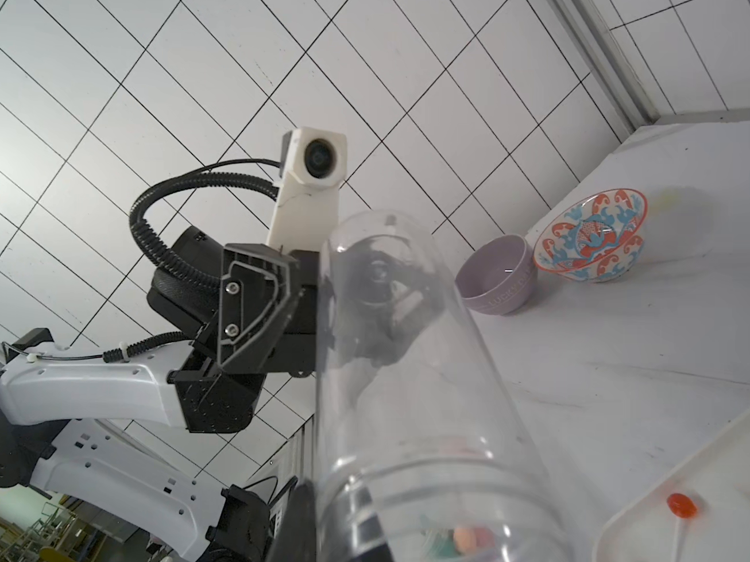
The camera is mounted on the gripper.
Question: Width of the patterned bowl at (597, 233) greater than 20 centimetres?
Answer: no

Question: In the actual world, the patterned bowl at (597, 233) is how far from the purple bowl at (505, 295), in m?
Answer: around 0.132 metres

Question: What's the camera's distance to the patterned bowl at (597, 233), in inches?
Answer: around 18.9 inches

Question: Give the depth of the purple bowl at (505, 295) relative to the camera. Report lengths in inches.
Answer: around 19.4 inches

